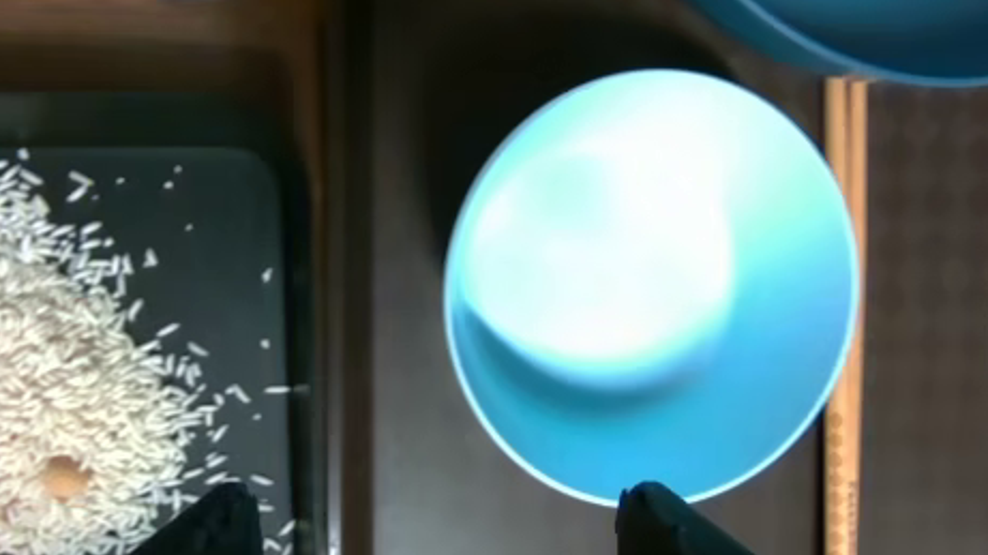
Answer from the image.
Tell me how far the end effector's fingertips are from the black tray at x=133, y=136. Answer in inches. Roughly is fine. -> ~6 inches
Tell me how far the end effector's fingertips are from the light blue bowl at x=652, y=268. Answer in inches. Roughly is fine. -> ~6 inches
